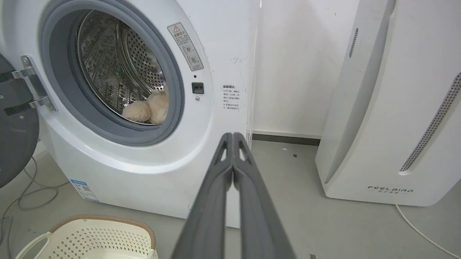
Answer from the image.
* **the toy at (x=147, y=109) width (real):** 7.9 centimetres
* **sensor-to-toy at (x=147, y=109) distance:** 55.2 centimetres
